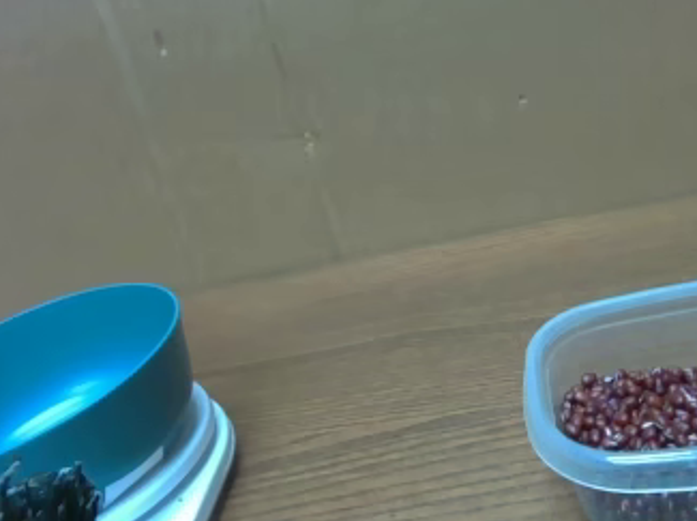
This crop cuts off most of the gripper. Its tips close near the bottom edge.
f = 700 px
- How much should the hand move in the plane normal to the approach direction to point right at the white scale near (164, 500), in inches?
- Left: 5.6 inches and down: 7.6 inches
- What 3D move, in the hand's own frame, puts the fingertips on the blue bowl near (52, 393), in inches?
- Left: 9.5 inches, down: 7.4 inches and forward: 11.2 inches
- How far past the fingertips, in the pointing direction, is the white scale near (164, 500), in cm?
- 20.0 centimeters
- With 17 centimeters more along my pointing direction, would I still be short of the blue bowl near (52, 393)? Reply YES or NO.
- YES
